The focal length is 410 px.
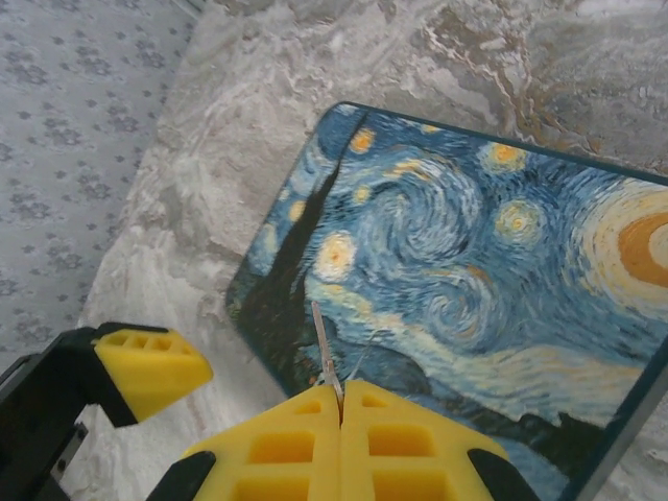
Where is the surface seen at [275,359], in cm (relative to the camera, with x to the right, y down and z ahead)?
(-2.7, 4.8, 18.2)

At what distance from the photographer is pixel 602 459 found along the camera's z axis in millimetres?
98

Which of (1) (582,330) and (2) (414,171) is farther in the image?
(2) (414,171)

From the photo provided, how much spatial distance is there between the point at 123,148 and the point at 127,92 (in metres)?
0.089

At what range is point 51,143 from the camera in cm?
57.9

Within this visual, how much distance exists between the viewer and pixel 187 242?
430mm

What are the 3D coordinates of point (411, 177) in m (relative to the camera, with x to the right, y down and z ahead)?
(0.030, -0.029, 0.161)

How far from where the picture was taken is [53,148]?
0.582 m

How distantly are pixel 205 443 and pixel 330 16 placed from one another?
40.6 centimetres

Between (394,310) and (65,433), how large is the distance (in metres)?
0.195

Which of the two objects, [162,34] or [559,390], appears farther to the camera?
[162,34]

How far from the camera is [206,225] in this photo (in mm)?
416

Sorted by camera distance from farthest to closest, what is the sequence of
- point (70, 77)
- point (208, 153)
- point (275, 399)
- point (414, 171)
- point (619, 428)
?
point (70, 77) > point (208, 153) > point (275, 399) > point (414, 171) > point (619, 428)

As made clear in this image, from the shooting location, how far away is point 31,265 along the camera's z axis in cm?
58.3

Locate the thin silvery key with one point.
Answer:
(325, 349)

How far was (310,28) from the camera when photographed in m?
0.400

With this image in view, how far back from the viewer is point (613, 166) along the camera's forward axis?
0.377ft

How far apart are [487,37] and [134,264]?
0.455 m

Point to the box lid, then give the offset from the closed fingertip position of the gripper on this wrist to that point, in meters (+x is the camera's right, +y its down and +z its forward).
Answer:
(471,261), offset (0.044, -0.032, 0.041)
